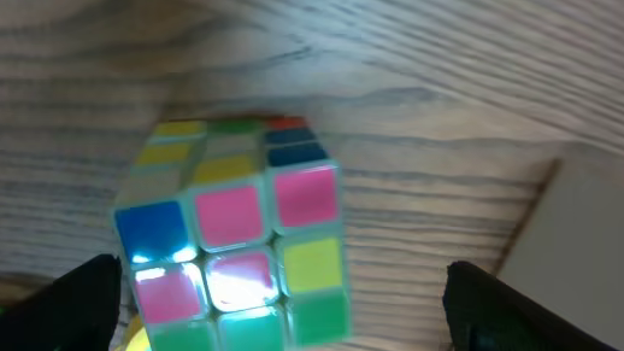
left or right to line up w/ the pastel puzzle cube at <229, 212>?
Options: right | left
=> left
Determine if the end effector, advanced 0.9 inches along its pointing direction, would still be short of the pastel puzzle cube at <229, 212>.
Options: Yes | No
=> No
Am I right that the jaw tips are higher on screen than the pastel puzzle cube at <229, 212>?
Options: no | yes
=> no
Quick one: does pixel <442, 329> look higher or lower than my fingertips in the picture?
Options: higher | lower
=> lower
